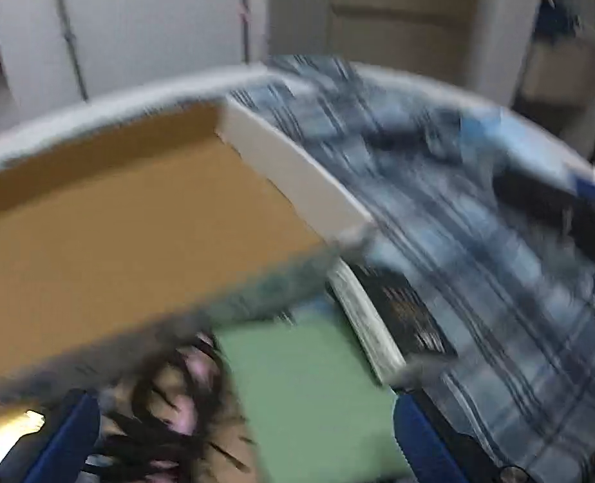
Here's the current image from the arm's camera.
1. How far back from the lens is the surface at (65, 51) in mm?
About 1061mm.
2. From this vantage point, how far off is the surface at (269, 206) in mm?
About 289mm.
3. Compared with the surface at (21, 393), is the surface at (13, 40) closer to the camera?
No.
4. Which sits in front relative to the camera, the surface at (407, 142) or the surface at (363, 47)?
The surface at (407, 142).
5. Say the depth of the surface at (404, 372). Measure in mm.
About 171mm.
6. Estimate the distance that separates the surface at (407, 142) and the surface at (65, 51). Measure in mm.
About 1258mm.
